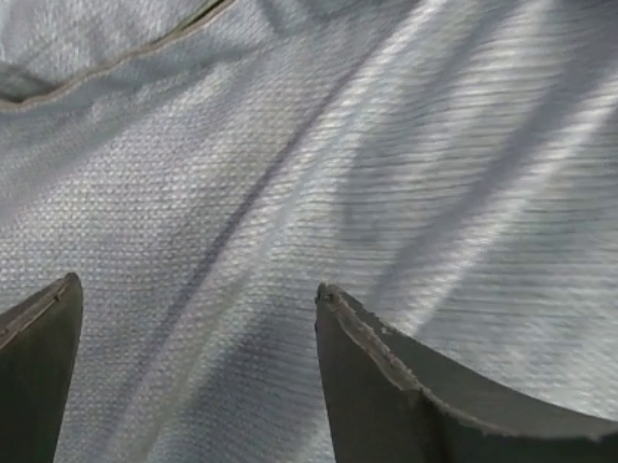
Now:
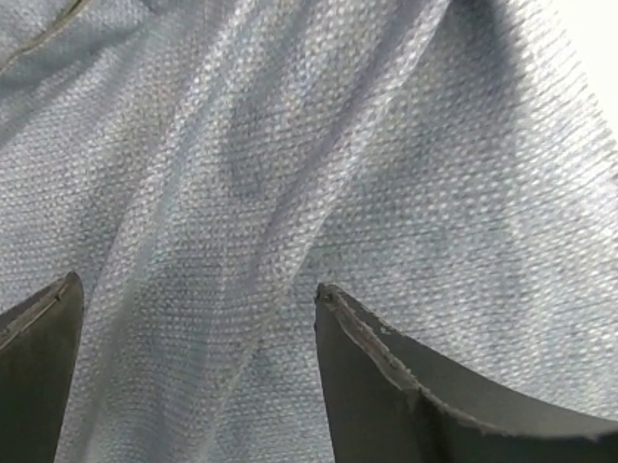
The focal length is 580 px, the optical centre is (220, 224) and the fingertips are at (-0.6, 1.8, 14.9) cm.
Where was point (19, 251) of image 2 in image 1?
[99, 259]
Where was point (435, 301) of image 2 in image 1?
[555, 389]
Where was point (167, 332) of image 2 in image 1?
[243, 370]
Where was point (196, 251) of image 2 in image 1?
[290, 290]
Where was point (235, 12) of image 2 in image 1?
[383, 50]
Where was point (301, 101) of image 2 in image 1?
[440, 153]
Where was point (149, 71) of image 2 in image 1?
[268, 95]
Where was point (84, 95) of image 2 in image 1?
[192, 108]
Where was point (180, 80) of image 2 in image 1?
[301, 109]
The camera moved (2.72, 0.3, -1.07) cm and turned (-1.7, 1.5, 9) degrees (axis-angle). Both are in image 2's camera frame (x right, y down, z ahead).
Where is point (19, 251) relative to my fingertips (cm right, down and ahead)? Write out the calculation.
In image 1: (99, 259)
Lens distortion: small
Corrected for the turn = (99, 259) rotated by (1.7, -1.5, -9) degrees = (89, 262)
Shift in x = 89 - 19 = 70 px
Pixels from centre = 89 - 220 = -131 px
Depth = (focal length * move right - pixels from centre * move ahead) / shift = (580 * 2.72 - (-131) * (-1.07)) / 70 = (1577.6 - 140.17) / 70 = 1437.43 / 70 = 20.5 cm
Right of the camera = (x - centre x) * depth / focal length = (19 - 220) * 20.5 / 580 = -7.1 cm
Down from the camera = (y - centre y) * depth / focal length = (251 - 224) * 20.5 / 580 = 1.0 cm
Offset = (right, down, depth) - fingertips = (-7.1, 1.0, 20.5) - (-0.6, 1.8, 14.9) = (-6.5, -0.8, 5.6) cm
Between the fingers? no
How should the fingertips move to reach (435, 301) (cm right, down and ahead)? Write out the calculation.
In image 1: (555, 389)
Lens distortion: small
Corrected for the turn = (555, 389) rotated by (1.7, -1.5, -9) degrees = (553, 316)
Shift in x = 553 - 435 = 118 px
Pixels from centre = 553 - 220 = 333 px
Depth = (focal length * move right - pixels from centre * move ahead) / shift = (580 * 2.72 - 333 * (-1.07)) / 118 = (1577.6 - (-356.31)) / 118 = 1933.91 / 118 = 16.4 cm
Right of the camera = (x - centre x) * depth / focal length = (435 - 220) * 16.4 / 580 = 6.1 cm
Down from the camera = (y - centre y) * depth / focal length = (301 - 224) * 16.4 / 580 = 2.2 cm
Offset = (right, down, depth) - fingertips = (6.1, 2.2, 16.4) - (-0.6, 1.8, 14.9) = (6.7, 0.4, 1.5) cm
Between the fingers? no
